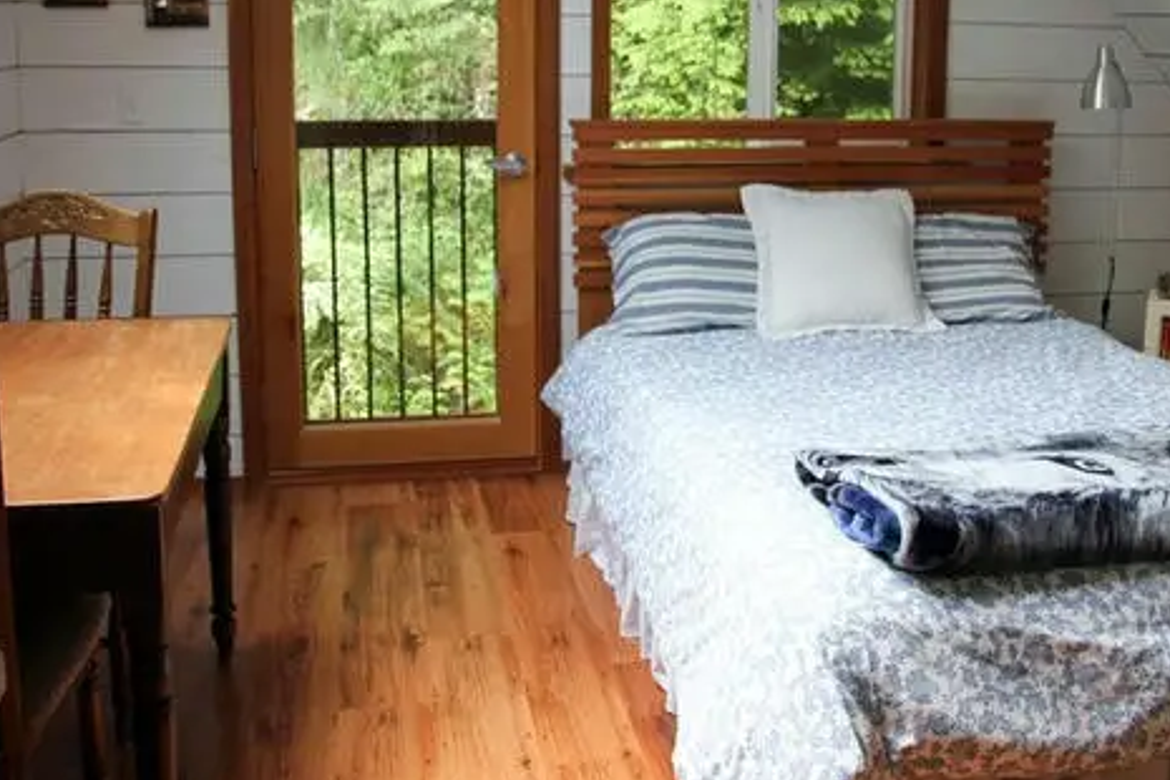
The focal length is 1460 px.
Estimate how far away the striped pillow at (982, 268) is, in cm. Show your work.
Edge pixels: (917, 273), (1040, 273)
Actual span ≈ 32.3 cm
Apparent span = 1040 - 917 = 123 px
Depth = focal length * actual span / apparent span = 1460 * 32.3 / 123 = 383.4 cm
